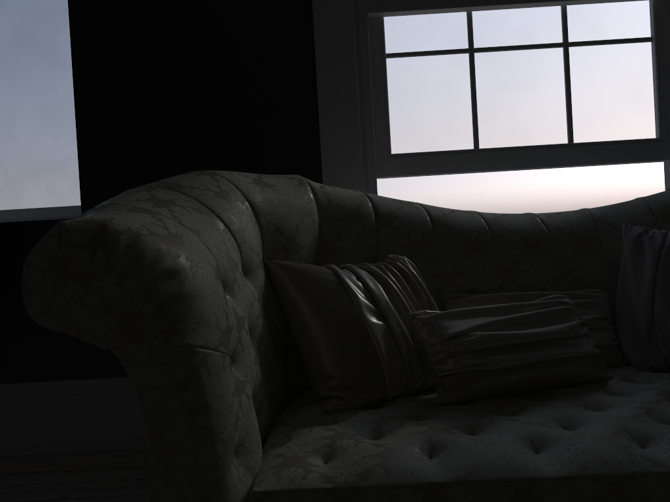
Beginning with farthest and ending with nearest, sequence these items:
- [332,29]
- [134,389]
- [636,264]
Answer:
[332,29], [636,264], [134,389]

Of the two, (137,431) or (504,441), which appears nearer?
(504,441)

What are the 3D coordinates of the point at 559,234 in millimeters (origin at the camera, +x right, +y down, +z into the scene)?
(790, -97, 2039)

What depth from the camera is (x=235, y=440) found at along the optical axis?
3.66 feet

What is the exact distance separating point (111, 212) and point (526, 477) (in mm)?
946

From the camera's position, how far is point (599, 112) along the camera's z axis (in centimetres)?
264

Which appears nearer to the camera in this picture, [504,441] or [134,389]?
[134,389]

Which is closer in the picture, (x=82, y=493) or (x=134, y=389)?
(x=134, y=389)

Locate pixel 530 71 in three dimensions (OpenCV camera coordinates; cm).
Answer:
(89, -87, 264)

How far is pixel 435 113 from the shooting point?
2646mm

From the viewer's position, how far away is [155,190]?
1442 millimetres

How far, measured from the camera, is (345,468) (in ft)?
3.65

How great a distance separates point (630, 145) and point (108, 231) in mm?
2384

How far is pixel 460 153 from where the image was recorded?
2.62m

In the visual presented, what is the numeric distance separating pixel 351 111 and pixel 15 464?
84.5 inches

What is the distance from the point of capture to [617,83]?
263 cm

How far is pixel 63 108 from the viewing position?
3.03 m

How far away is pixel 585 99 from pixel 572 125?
0.45 ft

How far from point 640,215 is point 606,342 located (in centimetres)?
58

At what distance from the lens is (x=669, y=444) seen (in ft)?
3.71

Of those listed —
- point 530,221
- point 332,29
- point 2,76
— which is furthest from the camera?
point 2,76

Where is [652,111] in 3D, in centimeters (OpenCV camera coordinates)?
(144, -69, 263)

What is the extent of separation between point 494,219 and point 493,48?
990mm
